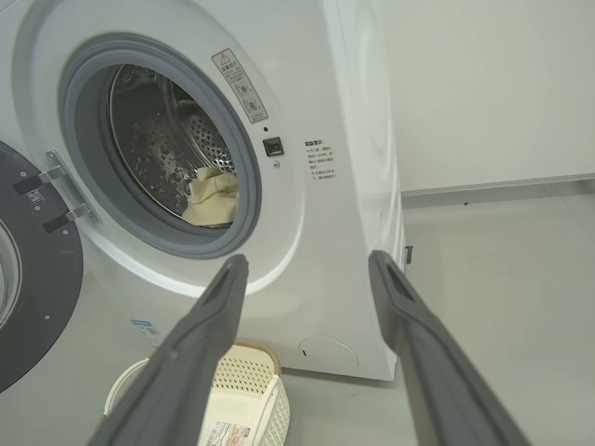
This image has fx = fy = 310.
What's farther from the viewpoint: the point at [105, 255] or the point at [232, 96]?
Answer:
point at [105, 255]
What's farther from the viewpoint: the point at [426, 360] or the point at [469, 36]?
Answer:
point at [469, 36]
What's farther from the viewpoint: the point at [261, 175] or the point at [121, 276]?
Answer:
point at [121, 276]
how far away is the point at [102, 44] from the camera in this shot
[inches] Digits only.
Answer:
14.4
